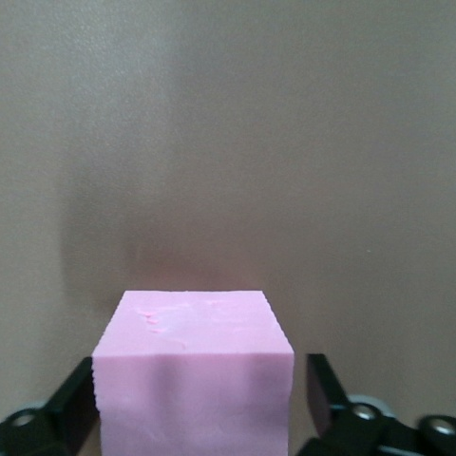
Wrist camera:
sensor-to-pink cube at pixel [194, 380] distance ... 11.5 cm
